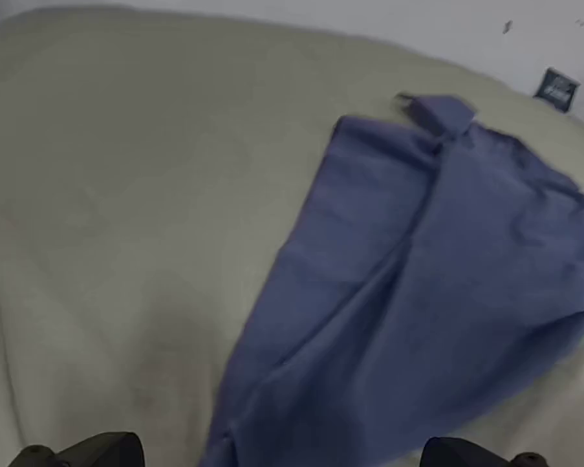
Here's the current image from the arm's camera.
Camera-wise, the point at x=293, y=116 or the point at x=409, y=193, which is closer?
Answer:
The point at x=409, y=193.
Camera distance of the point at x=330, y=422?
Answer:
Around 0.174 meters.
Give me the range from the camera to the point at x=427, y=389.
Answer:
Around 0.199 meters.
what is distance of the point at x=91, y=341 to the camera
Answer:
Around 0.178 meters.
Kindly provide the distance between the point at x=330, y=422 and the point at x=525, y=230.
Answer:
Around 0.299 meters.
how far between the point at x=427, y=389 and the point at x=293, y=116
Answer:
Around 0.315 meters.
